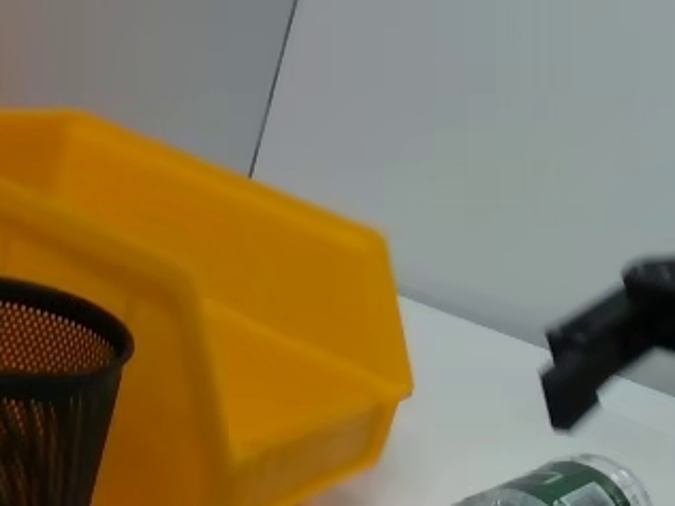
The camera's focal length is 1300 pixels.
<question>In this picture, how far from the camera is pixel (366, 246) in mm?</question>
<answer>Approximately 565 mm.</answer>
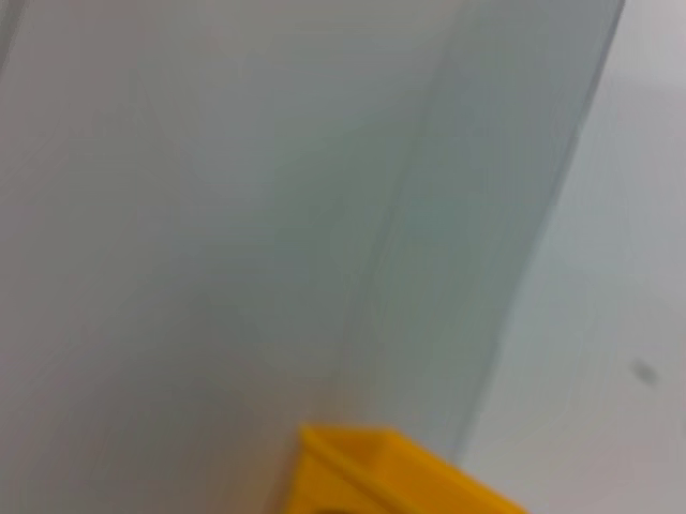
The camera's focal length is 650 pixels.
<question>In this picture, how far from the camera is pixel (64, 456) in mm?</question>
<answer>Approximately 449 mm.</answer>
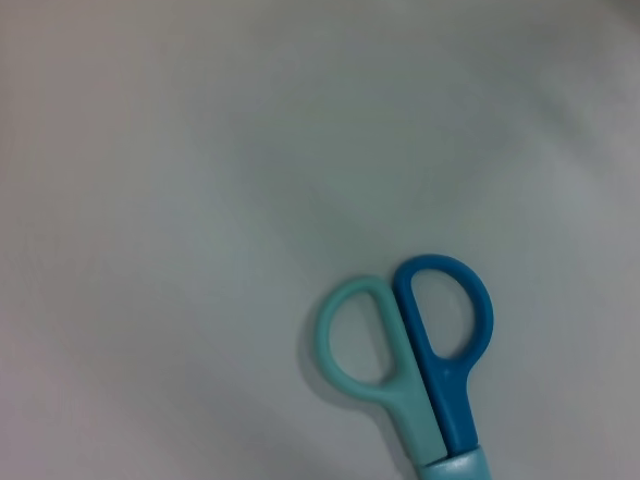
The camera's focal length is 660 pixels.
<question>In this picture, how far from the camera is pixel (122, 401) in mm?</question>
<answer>Approximately 180 mm.</answer>
